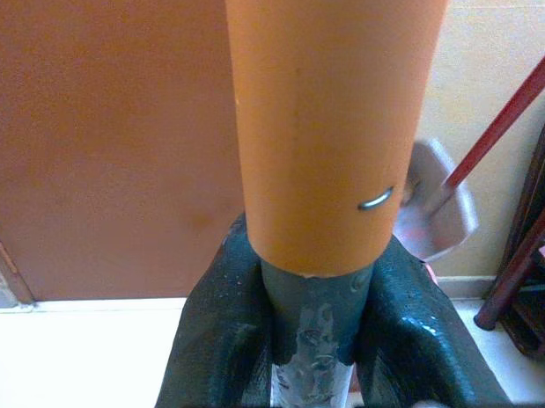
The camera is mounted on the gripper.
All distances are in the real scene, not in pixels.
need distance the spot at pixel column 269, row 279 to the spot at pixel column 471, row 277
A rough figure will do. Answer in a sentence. The distance of the spot at pixel column 269, row 279 from the spot at pixel column 471, row 277 is about 1075 mm.
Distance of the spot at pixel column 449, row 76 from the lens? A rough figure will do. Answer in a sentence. The scene depth at the spot at pixel column 449, row 76 is 693 mm.
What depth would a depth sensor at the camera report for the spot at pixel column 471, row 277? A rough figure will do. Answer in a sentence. Looking through the camera, the spot at pixel column 471, row 277 is about 973 mm away.
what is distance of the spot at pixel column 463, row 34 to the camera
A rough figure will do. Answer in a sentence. The spot at pixel column 463, row 34 lies at roughly 643 mm from the camera.
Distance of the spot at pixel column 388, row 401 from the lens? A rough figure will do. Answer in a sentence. Relative to the camera, the spot at pixel column 388, row 401 sits at a depth of 64 mm.
